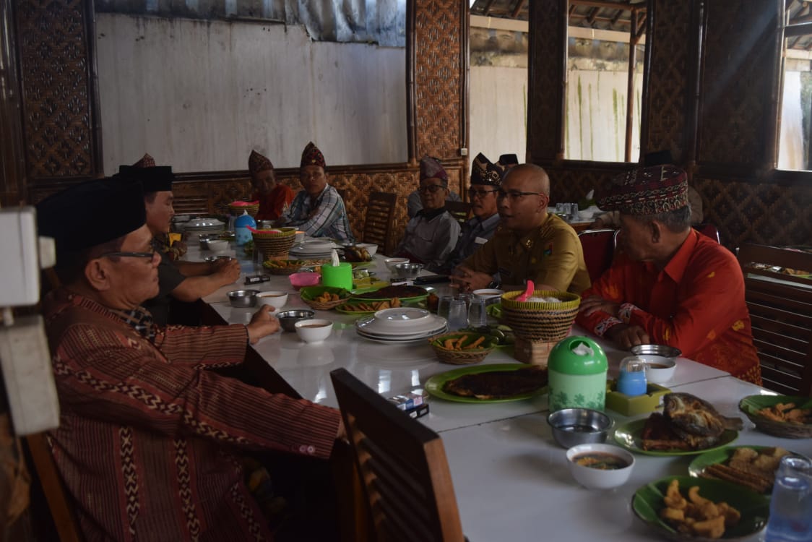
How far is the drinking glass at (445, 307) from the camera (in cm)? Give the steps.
Edge pixels: (451, 295), (445, 318)
True span ≈ 8.5 cm
Span in pixels = √((451 − 445)² + (318 − 295)²) = 24 px
Focal length ≈ 680 px
Distance from the camera = focal length × true span ÷ span in pixels = 680 × 8.5 ÷ 24 = 240.8 cm
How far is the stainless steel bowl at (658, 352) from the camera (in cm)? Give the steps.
Edge pixels: (631, 349), (681, 353)
True span ≈ 14.1 cm
Span in pixels = √((681 − 631)² + (353 − 349)²) = 50 px
Distance from the camera = focal length × true span ÷ span in pixels = 680 × 14.1 ÷ 50 = 191.8 cm
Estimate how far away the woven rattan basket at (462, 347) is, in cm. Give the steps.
Edge pixels: (432, 348), (495, 342)
True span ≈ 17.9 cm
Span in pixels = √((495 − 432)² + (348 − 342)²) = 63 px
Distance from the camera = focal length × true span ÷ span in pixels = 680 × 17.9 ÷ 63 = 193.2 cm
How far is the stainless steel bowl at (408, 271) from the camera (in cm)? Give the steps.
Edge pixels: (393, 268), (422, 268)
True span ≈ 14.1 cm
Span in pixels = 422 − 393 = 29 px
Distance from the camera = focal length × true span ÷ span in pixels = 680 × 14.1 ÷ 29 = 330.6 cm
